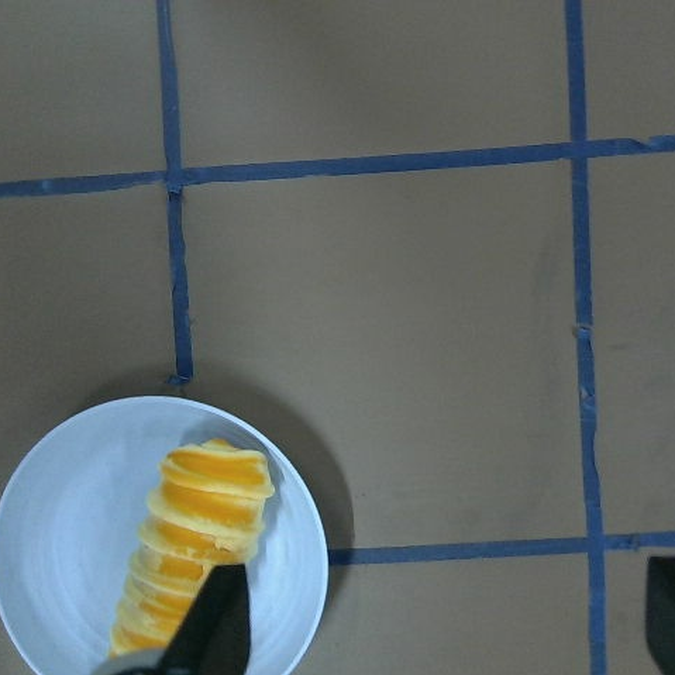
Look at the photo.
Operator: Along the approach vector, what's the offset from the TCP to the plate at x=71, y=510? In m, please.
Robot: approximately 0.240 meters
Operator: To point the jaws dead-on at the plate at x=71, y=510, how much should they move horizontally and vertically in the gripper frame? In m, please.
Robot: left: 0.214 meters and down: 0.077 meters
